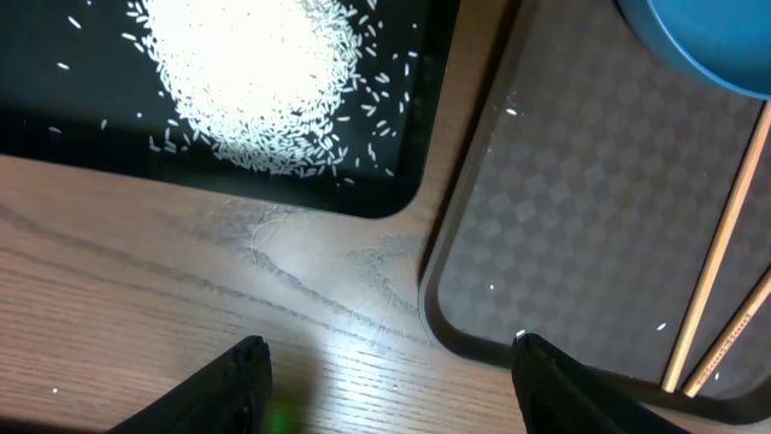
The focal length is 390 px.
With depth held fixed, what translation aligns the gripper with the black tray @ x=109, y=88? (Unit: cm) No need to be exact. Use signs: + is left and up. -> +16, +4
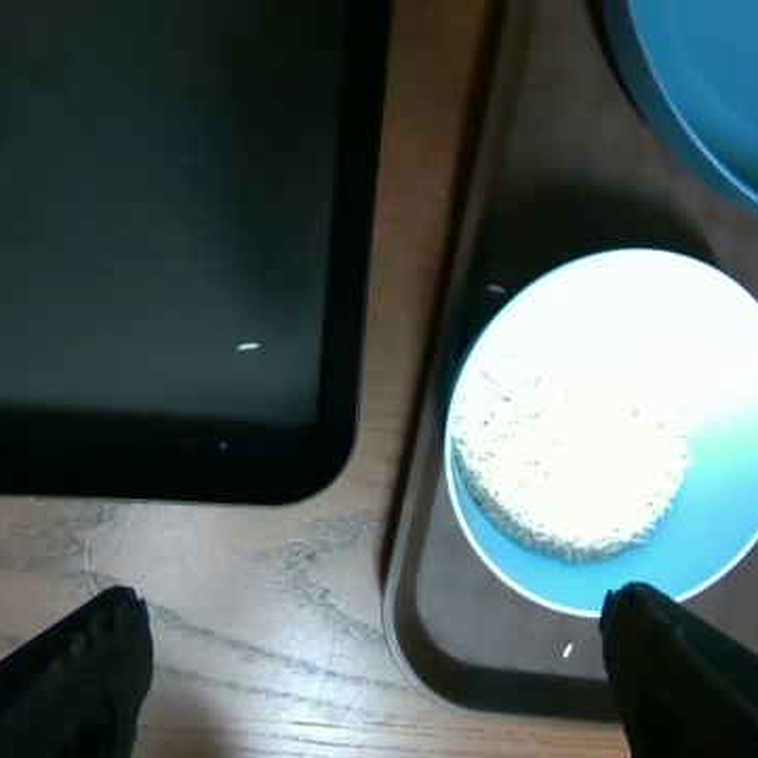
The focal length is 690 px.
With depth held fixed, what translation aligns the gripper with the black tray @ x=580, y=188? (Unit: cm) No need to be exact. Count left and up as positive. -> -8, +3
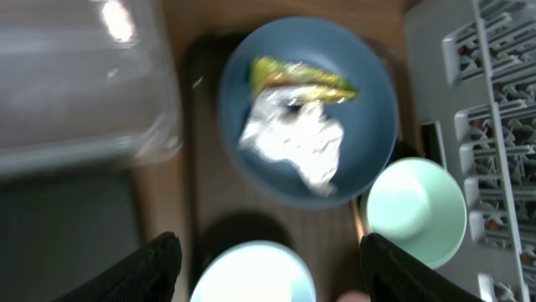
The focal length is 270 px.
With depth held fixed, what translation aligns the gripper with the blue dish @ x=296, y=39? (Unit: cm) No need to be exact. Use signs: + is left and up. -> -3, +5
